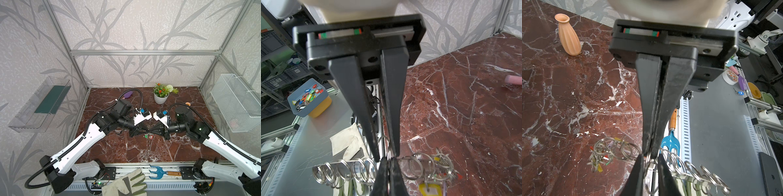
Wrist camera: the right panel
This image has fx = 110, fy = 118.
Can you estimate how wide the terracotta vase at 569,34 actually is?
5.7 cm

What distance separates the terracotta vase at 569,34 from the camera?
37.9 cm

